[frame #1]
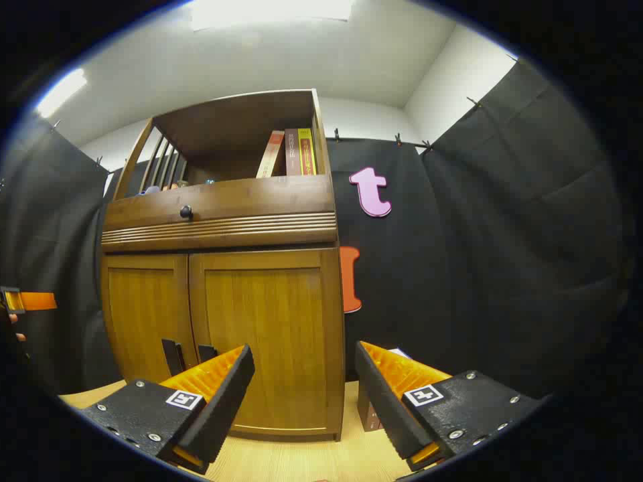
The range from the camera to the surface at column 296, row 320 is thirty-five centimetres.
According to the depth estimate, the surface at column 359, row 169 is one hundred five centimetres from the camera.
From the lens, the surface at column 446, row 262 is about ninety-one centimetres away.
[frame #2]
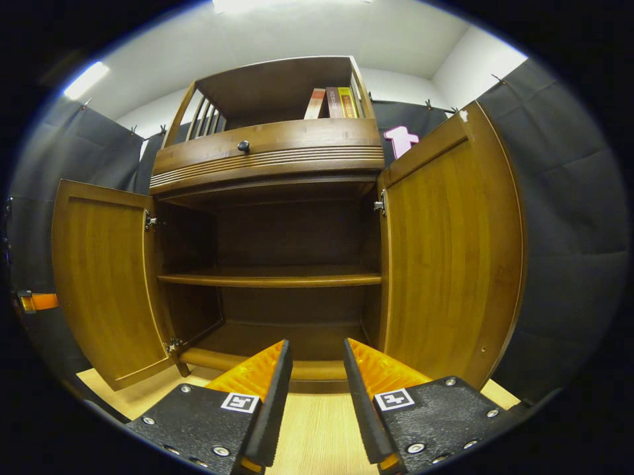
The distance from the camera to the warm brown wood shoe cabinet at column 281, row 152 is forty centimetres.
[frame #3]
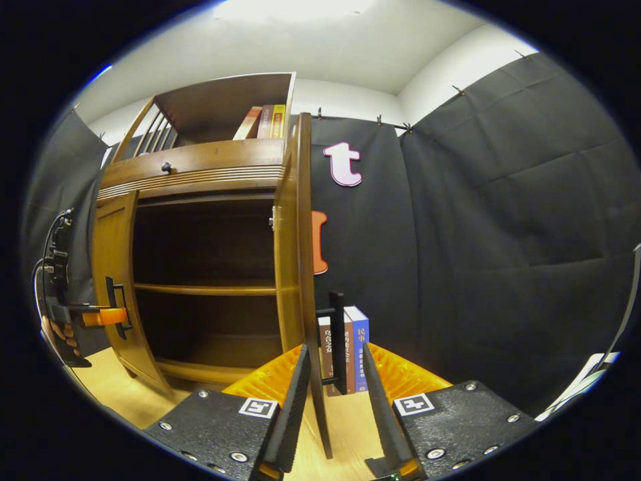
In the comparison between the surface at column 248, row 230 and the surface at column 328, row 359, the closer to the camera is the surface at column 328, row 359.
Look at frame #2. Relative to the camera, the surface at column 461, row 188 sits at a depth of seventeen centimetres.
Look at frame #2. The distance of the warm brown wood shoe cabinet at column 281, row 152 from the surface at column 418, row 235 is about thirty-two centimetres.
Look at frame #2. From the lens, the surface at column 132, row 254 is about thirty-five centimetres away.
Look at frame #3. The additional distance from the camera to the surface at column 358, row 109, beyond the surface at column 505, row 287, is one hundred thirty-nine centimetres.
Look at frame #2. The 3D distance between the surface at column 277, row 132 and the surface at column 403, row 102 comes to one hundred nine centimetres.
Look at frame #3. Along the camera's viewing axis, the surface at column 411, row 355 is eighty-eight centimetres out.
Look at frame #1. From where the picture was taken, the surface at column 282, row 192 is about forty centimetres away.
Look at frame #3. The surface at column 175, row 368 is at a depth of thirty-six centimetres.
